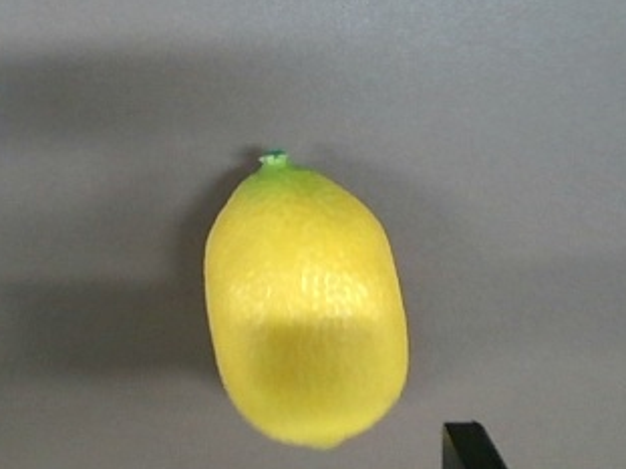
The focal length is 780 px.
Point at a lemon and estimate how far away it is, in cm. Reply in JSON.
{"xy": [298, 268], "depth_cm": 21.2}
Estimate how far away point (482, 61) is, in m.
0.260
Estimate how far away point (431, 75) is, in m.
0.261
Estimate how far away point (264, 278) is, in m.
0.213
